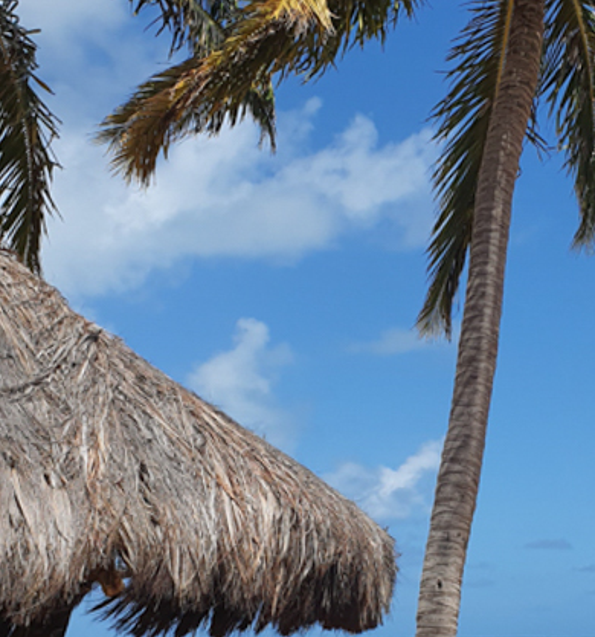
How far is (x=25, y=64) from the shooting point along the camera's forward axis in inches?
391

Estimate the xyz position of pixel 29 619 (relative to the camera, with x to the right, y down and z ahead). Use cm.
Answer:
(-69, 77, 291)

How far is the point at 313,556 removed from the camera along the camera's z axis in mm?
3445

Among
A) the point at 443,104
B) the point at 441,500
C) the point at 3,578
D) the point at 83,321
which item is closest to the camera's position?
the point at 3,578

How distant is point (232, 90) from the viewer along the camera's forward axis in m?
8.94

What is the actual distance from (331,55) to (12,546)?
6879 millimetres

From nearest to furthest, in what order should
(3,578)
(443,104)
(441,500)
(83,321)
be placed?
(3,578) → (83,321) → (441,500) → (443,104)

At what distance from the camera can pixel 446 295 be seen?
416 inches

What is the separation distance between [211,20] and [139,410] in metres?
6.55

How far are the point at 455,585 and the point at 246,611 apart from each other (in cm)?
405

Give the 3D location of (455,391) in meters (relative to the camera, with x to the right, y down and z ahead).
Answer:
(1.06, 0.49, 7.53)

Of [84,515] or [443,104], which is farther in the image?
[443,104]

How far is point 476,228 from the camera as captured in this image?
306 inches

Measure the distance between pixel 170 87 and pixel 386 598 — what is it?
5.95 meters

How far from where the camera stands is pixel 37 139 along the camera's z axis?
33.0 ft

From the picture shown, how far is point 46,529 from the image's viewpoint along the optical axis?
2.93 m

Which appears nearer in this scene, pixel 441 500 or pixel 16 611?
pixel 16 611

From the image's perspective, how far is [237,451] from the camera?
357 cm

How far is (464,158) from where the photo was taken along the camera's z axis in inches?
383

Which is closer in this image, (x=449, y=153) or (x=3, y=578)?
(x=3, y=578)

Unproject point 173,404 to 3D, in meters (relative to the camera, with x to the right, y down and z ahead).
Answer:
(-0.38, 0.27, 3.57)

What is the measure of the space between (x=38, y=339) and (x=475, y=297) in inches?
179

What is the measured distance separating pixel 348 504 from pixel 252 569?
27.3 inches
